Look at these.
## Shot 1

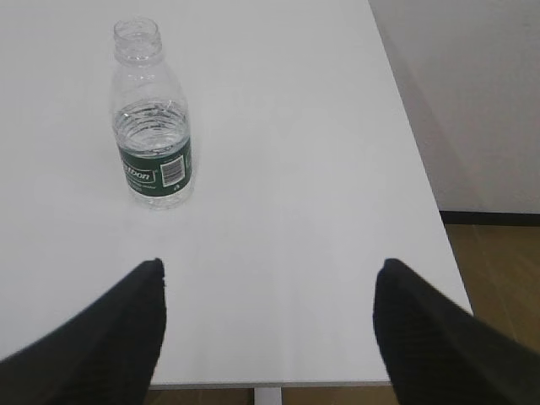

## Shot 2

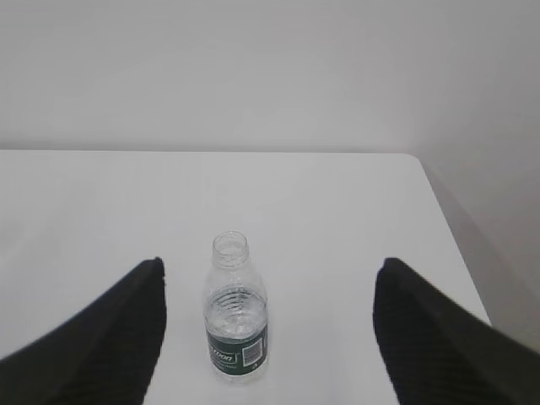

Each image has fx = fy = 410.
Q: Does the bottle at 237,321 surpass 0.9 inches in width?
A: Yep.
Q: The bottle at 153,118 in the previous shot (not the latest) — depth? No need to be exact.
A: ~12 inches.
